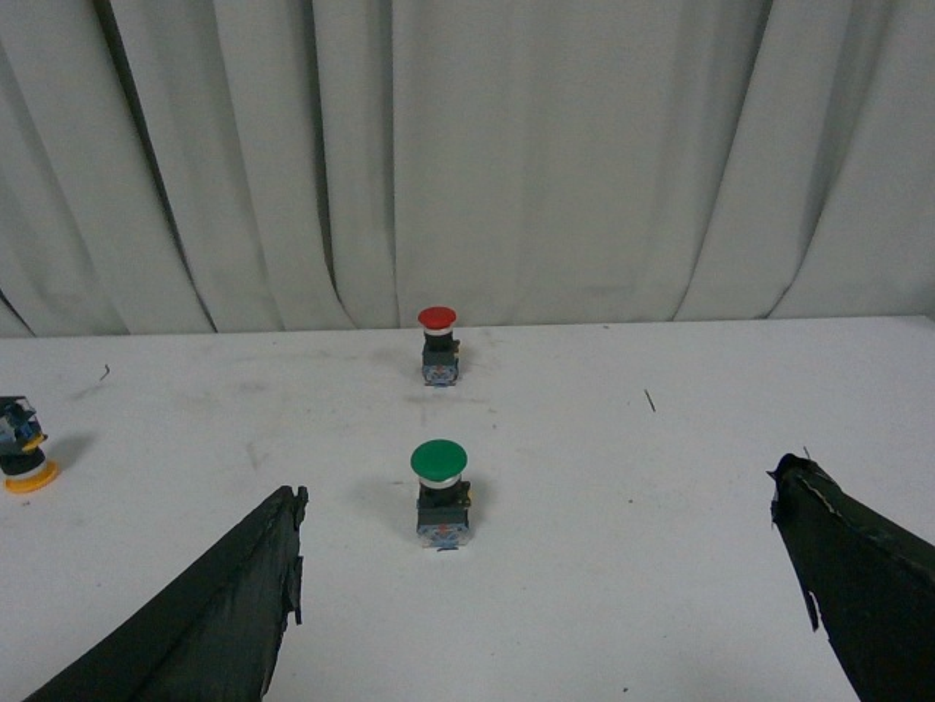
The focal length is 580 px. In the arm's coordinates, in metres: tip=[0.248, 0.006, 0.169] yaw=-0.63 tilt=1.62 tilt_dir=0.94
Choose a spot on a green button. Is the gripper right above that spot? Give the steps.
Green button: at (440, 497)
Spot straight below the gripper: below the picture
Gap right in the picture: about -0.034 m
Gap up in the picture: about 0.228 m
Picture right, in the arm's axes = (cos(yaw), sin(yaw)) = (cos(-0.63), sin(-0.63)) = (0.808, -0.589)
Picture up, in the arm's axes = (-sin(yaw), cos(yaw)) = (0.589, 0.808)
Move = gap right * picture right + gap up * picture up = -0.034 * (0.808, -0.589) + 0.228 * (0.589, 0.808) = (0.107, 0.204) m
Target = tip + move = (0.248, 0.006) + (0.107, 0.204) = (0.355, 0.210) m
Length of the move = sqrt(0.107^2 + 0.204^2) = 0.230 m
Lined up (within 0.02 m)? 0.230 >= 0.02, so no
